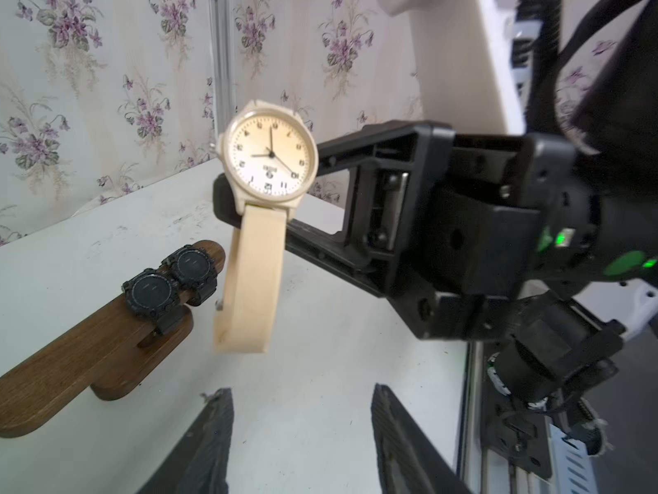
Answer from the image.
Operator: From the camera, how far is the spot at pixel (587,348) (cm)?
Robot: About 29.4 cm.
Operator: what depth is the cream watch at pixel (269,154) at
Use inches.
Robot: About 3.6 in.
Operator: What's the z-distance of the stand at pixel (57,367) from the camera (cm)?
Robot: About 22.4 cm.
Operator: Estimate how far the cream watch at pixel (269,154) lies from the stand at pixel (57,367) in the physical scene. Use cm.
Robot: About 28.7 cm.
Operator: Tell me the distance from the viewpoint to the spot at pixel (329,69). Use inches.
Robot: About 24.5 in.
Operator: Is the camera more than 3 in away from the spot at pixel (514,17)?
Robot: Yes.
